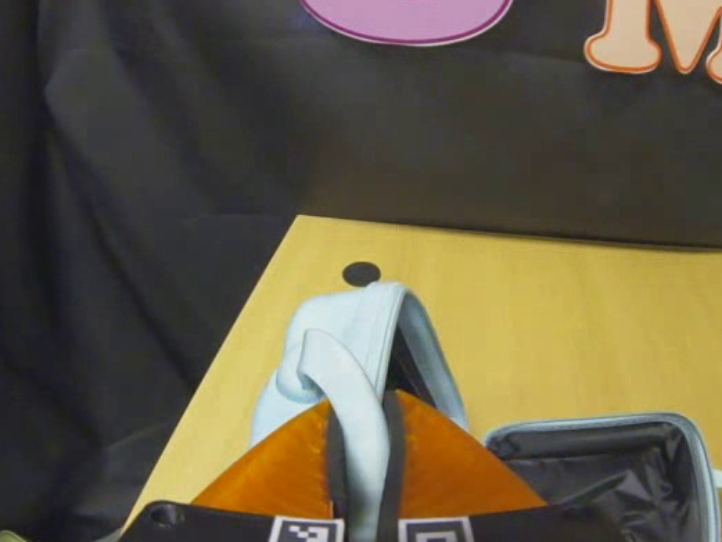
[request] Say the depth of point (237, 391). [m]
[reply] It's 0.468 metres away.
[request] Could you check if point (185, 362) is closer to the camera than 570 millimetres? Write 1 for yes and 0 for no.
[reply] 0
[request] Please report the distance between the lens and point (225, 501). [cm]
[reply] Estimated at 8.4 centimetres.
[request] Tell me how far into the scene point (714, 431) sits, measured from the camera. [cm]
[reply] It's 36.0 centimetres away.
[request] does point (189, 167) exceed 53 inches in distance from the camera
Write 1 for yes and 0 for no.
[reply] 0
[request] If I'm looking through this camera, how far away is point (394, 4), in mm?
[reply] Roughly 440 millimetres from the viewpoint.
